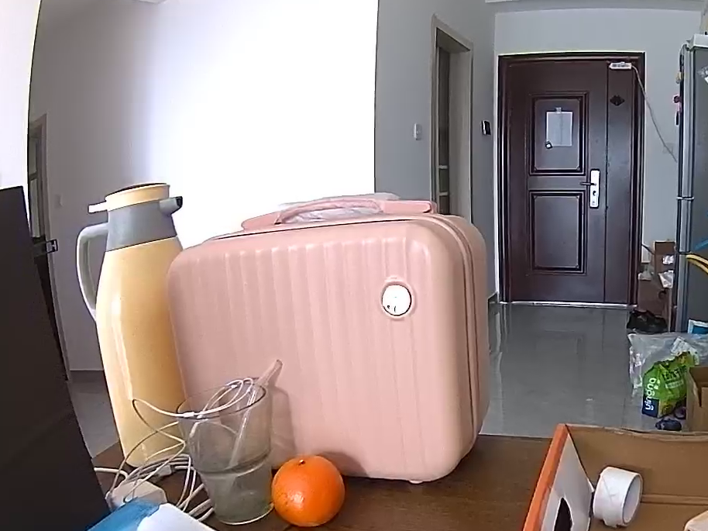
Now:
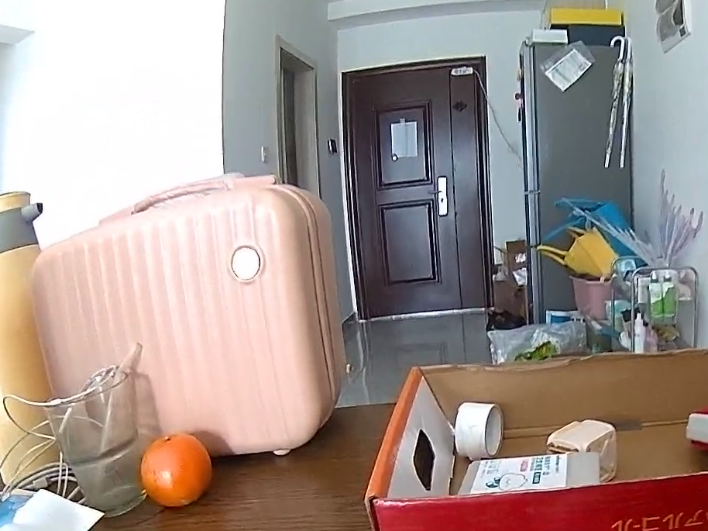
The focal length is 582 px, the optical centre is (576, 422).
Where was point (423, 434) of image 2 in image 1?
[563, 502]
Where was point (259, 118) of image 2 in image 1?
[414, 96]
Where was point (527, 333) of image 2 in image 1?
[668, 341]
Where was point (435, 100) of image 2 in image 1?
[592, 92]
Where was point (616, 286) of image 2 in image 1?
out of view
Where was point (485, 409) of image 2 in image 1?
[627, 479]
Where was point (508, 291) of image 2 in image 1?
[652, 291]
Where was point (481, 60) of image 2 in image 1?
[640, 56]
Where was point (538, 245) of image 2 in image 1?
[687, 253]
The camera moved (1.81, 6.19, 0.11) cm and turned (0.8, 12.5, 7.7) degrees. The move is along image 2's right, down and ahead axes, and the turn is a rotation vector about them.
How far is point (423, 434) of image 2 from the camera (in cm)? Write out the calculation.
In image 1: (563, 502)
Lens distortion: small
Without the rotation = (563, 502) rotated by (-0.8, -12.5, -7.7) degrees = (445, 522)
Parallax in y = 522 - 434 = 88 px
Pixels from centre = 522 - 422 = 100 px
Depth = (focal length * move down - pixels from centre * move ahead) / parallax = (582 * 6.19 - 100 * 0.11) / 88 = (3602.58 - 11) / 88 = 3591.58 / 88 = 40.8 cm
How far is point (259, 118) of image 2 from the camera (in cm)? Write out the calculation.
In image 1: (414, 96)
Lens distortion: too large to triangulate
Estimated depth ~ 250.6 cm
